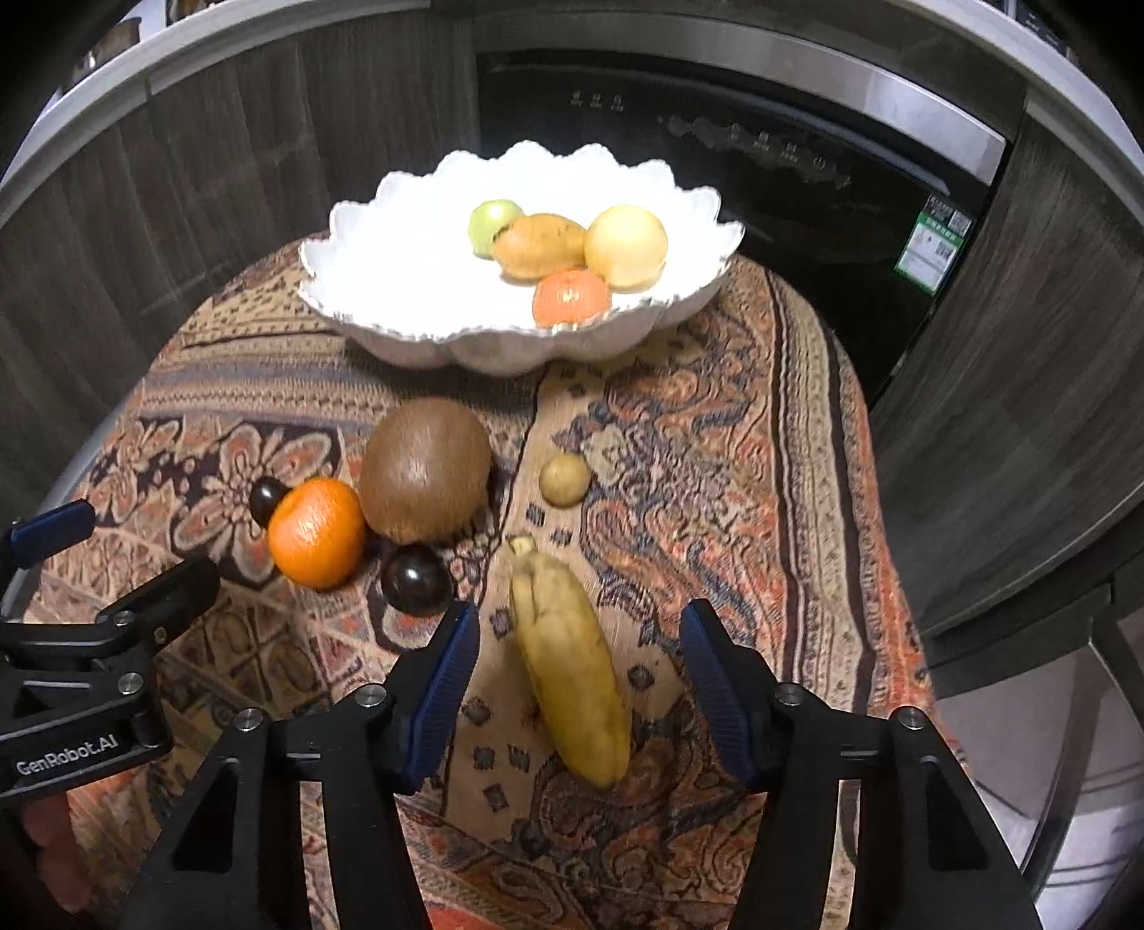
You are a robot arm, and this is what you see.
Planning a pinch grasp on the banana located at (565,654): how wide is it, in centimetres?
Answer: 2.9 cm.
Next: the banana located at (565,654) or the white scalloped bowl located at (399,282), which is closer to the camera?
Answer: The banana.
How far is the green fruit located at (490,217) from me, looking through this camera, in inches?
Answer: 10.7 in.
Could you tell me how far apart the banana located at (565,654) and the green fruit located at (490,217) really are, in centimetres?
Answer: 29.1 cm.
